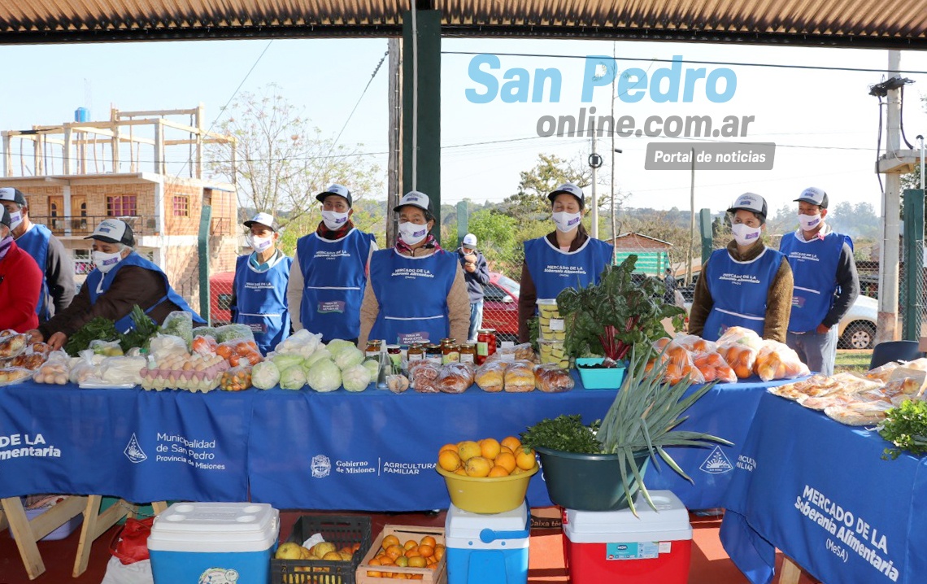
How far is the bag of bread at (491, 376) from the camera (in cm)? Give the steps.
Edges: (474, 376), (504, 376)
Physical size ≈ 15.4 cm
Apparent size = 504 - 474 = 30 px
Focal length ≈ 710 px
Distance = focal length × physical size / apparent size = 710 × 15.4 / 30 = 364.5 cm
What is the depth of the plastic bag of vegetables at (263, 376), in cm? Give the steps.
Edges: (266, 360), (266, 390)
Physical size ≈ 15.6 cm
Apparent size = 390 - 360 = 30 px
Distance = focal length × physical size / apparent size = 710 × 15.6 / 30 = 369.2 cm
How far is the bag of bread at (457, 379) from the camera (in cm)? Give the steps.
Edges: (435, 379), (473, 378)
Physical size ≈ 19.3 cm
Apparent size = √((473 - 435)² + (379 - 378)²) = 38 px
Distance = focal length × physical size / apparent size = 710 × 19.3 / 38 = 360.6 cm
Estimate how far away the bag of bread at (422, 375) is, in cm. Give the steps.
Edges: (425, 358), (425, 393)
Physical size ≈ 17.5 cm
Apparent size = 393 - 358 = 35 px
Distance = focal length × physical size / apparent size = 710 × 17.5 / 35 = 355.0 cm
